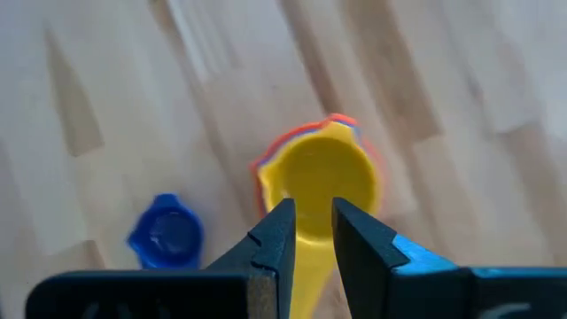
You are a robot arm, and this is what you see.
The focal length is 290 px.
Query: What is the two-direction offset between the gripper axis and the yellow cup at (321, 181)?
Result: 11 mm right, 27 mm down
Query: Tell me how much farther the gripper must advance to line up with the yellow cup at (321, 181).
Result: approx. 85 mm
